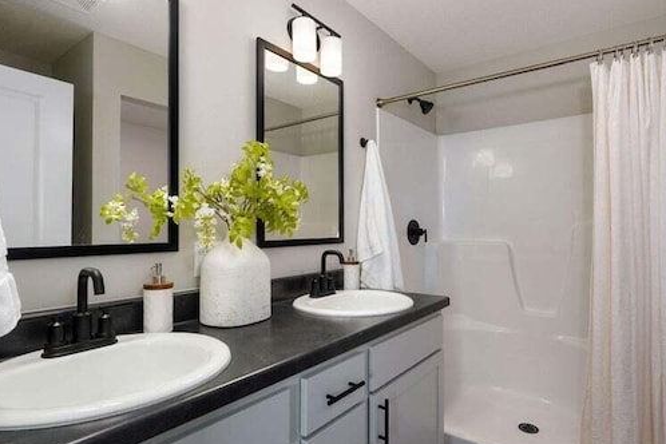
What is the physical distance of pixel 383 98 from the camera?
83.4 inches

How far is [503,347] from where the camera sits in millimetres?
2311

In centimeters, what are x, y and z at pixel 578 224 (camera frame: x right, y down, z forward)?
(147, 1, 211)

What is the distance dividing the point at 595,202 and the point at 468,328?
1.25 metres

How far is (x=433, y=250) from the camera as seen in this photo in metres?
2.43

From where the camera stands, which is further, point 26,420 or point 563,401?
point 563,401

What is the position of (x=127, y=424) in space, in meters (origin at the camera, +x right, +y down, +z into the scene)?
(-0.29, 0.29, 0.55)

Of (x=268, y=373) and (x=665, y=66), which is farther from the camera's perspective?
(x=665, y=66)

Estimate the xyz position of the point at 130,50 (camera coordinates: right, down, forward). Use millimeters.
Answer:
(-578, -492, 1120)

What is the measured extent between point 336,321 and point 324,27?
1.30 meters

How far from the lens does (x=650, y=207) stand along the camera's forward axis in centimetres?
135

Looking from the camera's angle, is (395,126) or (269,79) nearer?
(269,79)

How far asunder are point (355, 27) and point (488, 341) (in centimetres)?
207

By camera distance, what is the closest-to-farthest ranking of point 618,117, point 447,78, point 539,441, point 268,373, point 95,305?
point 268,373 → point 95,305 → point 618,117 → point 539,441 → point 447,78

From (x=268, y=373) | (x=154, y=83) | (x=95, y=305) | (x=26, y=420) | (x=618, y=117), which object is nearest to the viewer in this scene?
(x=26, y=420)

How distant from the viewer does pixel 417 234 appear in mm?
2312

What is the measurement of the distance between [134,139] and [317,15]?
3.53ft

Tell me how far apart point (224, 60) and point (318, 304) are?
3.06 feet

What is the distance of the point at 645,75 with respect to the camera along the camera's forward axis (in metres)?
1.41

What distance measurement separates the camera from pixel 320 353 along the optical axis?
882mm

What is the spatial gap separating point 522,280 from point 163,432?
2252 millimetres

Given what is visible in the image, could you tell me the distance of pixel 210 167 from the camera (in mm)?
1278

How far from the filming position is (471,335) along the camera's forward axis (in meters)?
2.42
